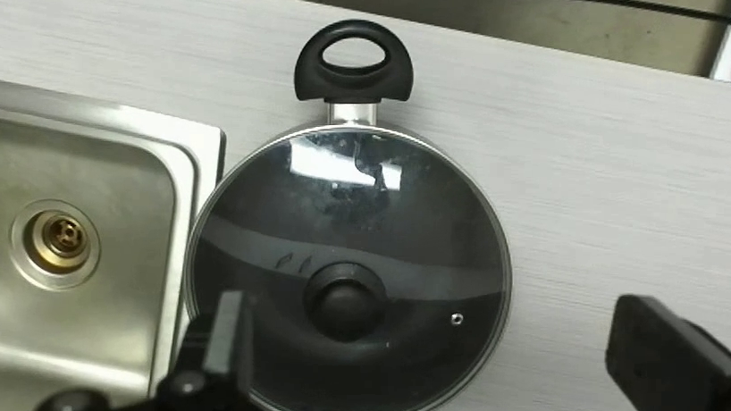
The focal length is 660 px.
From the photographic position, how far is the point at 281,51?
560 millimetres

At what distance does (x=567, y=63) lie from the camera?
0.57m

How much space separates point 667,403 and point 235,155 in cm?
48.5

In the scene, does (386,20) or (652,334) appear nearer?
(652,334)

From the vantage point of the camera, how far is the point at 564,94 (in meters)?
0.57

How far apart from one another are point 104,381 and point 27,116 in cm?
40.3

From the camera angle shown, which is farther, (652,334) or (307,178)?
(307,178)

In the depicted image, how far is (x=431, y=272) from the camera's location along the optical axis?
0.49m

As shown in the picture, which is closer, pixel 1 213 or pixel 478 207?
pixel 478 207

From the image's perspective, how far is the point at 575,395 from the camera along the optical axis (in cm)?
64.6

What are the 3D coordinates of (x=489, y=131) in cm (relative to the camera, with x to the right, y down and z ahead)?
(10.5, -6.3, 57.9)

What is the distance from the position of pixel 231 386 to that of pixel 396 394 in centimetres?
41.8

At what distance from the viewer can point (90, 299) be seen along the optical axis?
0.83 metres

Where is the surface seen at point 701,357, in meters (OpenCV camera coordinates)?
(0.065, 0.030, 0.133)

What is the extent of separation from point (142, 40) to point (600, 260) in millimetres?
448

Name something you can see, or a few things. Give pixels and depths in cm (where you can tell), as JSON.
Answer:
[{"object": "glass lid", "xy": [348, 251]}, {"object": "black knob", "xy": [345, 308], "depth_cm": 44.6}]

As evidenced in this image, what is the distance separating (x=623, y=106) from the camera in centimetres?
57.5

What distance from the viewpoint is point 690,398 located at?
0.440ft
